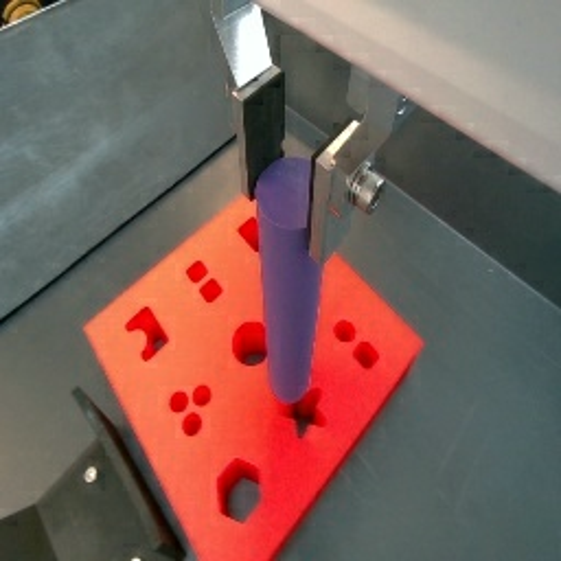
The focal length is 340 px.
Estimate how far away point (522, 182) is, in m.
0.352
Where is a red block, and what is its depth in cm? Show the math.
Position in the image: (182, 351)
Edges: (141, 280), (333, 472)
Size in the image = sqrt((333 - 141)^2 + (472 - 280)^2) = 272 px
Real size: about 22.8 cm
Depth = focal length * real size / size in the image = 340 * 22.8 / 272 = 28.5 cm
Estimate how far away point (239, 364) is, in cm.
30.6
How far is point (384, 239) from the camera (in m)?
0.430
